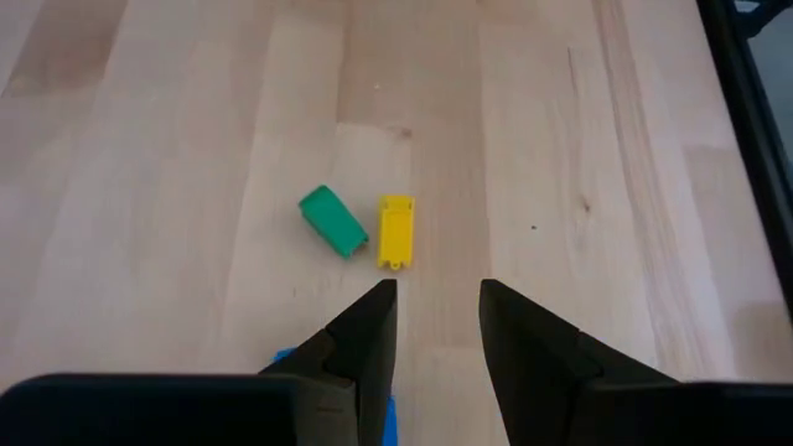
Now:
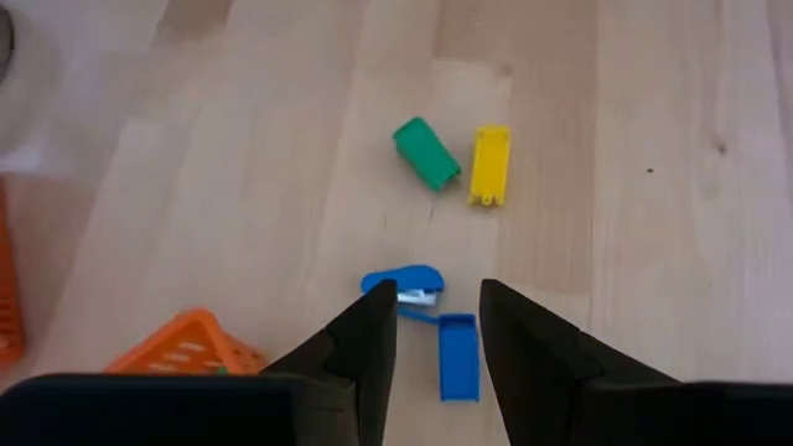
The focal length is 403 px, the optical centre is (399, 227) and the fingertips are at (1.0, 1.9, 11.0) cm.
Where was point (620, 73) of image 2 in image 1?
[503, 139]
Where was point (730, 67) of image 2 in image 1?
[587, 136]
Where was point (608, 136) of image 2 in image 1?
[498, 198]
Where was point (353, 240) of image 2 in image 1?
[261, 313]
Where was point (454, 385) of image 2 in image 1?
out of view
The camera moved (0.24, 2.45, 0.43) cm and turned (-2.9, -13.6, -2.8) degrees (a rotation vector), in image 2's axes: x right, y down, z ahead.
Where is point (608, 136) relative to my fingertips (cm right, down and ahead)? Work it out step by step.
Same point in image 1: (498, 198)
Lens distortion: small
Corrected for the turn = (498, 198) rotated by (2.9, 13.6, 2.8) degrees = (611, 181)
Shift in y = 181 - 136 = 45 px
Pixels from centre = 181 - 227 = -46 px
Depth = (focal length * move down - pixels from centre * move ahead) / shift = (403 * 2.45 - (-46) * 0.43) / 45 = (987.35 - (-19.78)) / 45 = 1007.13 / 45 = 22.4 cm
Right of the camera = (x - centre x) * depth / focal length = (608 - 399) * 22.4 / 403 = 11.6 cm
Down from the camera = (y - centre y) * depth / focal length = (136 - 227) * 22.4 / 403 = -5.1 cm
From the fingertips = (right, down, depth) - fingertips = (11.6, -5.1, 22.4) - (1.0, 1.9, 11.0) = (10.6, -7.0, 11.4) cm
Would closing now pinch that exact spot? no
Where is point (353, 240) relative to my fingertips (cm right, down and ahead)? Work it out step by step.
Same point in image 1: (261, 313)
Lens distortion: small
Corrected for the turn = (261, 313) rotated by (2.9, 13.6, 2.8) degrees = (359, 284)
Shift in y = 284 - 240 = 44 px
Pixels from centre = 284 - 227 = 57 px
Depth = (focal length * move down - pixels from centre * move ahead) / shift = (403 * 2.45 - 57 * 0.43) / 44 = (987.35 - 24.51) / 44 = 962.84 / 44 = 21.9 cm
Right of the camera = (x - centre x) * depth / focal length = (353 - 399) * 21.9 / 403 = -2.5 cm
Down from the camera = (y - centre y) * depth / focal length = (240 - 227) * 21.9 / 403 = 0.7 cm
From the fingertips = (right, down, depth) - fingertips = (-2.5, 0.7, 21.9) - (1.0, 1.9, 11.0) = (-3.5, -1.2, 10.9) cm
Would closing now pinch that exact spot? no
